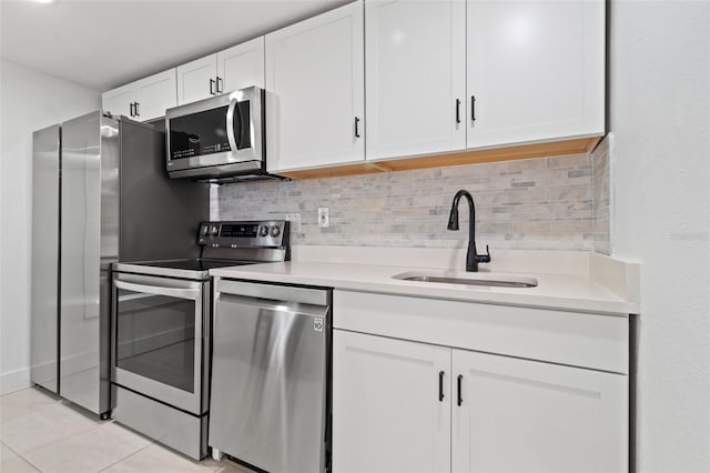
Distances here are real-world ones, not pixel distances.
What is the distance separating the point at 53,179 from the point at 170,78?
101 cm

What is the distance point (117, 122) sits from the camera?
2037mm

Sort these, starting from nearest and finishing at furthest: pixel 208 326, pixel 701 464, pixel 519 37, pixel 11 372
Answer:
pixel 701 464
pixel 519 37
pixel 208 326
pixel 11 372

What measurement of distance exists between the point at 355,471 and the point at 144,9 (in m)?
2.37

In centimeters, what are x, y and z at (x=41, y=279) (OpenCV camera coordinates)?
(-213, 29, 242)

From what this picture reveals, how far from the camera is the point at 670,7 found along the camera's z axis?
28.7 inches

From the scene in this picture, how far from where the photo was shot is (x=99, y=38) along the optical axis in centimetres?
210

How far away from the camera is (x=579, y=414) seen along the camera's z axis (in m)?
0.99

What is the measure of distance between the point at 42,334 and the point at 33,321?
0.57 ft

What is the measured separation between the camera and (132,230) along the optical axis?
2107mm

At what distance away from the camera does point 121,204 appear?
2.05m

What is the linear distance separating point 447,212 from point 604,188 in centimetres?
69

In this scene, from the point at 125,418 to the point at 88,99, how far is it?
240cm

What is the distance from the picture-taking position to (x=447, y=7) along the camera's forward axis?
4.87 feet

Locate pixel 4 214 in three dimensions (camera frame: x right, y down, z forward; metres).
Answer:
(-2.37, -0.15, 2.41)

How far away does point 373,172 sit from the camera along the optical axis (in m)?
2.02

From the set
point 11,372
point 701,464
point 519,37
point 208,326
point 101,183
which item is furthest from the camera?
point 11,372

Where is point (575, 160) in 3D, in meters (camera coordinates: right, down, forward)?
(0.97, -0.33, 1.56)

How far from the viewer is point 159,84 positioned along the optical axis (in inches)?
94.1

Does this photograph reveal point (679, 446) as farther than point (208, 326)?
No

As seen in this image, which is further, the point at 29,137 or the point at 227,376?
the point at 29,137

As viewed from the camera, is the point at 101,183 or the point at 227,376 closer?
the point at 227,376

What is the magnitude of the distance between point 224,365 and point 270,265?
1.76 ft
